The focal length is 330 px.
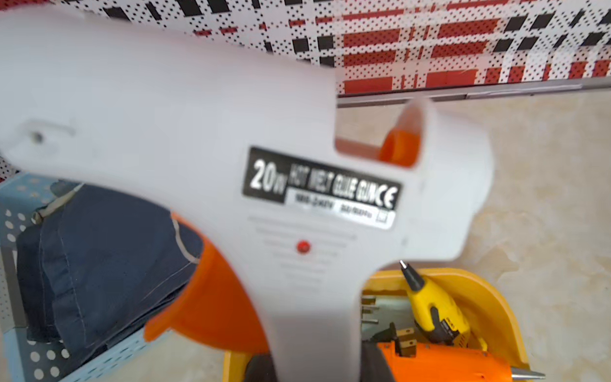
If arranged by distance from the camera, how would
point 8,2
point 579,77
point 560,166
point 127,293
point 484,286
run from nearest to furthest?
point 484,286 < point 127,293 < point 8,2 < point 560,166 < point 579,77

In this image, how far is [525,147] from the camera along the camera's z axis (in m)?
0.387

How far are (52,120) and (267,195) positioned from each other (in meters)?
0.034

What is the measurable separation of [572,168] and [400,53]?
238mm

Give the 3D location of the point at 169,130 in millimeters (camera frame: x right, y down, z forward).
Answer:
(-22, -9, 54)

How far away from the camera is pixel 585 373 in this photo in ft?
0.991

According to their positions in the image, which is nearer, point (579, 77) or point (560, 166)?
point (560, 166)

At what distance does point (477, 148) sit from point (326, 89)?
0.111 ft

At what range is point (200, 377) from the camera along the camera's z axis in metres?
0.339

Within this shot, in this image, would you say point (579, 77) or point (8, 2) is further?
point (579, 77)

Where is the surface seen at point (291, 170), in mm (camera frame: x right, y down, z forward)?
(-2, -3, 59)

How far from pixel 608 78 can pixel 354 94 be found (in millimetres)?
334

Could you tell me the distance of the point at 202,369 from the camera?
0.342 metres

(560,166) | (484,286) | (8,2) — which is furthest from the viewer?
(560,166)

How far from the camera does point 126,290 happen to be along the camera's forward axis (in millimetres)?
303

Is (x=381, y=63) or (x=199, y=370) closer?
(x=199, y=370)

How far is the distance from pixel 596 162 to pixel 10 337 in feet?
1.998

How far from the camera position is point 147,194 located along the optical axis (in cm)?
5.9

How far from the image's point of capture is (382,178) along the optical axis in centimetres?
6.3

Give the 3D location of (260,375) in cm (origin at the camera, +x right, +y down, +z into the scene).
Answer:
(-1.1, 4.2, 8.2)

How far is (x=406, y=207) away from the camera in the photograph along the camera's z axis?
2.55 inches

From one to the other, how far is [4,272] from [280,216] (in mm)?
372

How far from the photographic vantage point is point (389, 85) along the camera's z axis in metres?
0.461
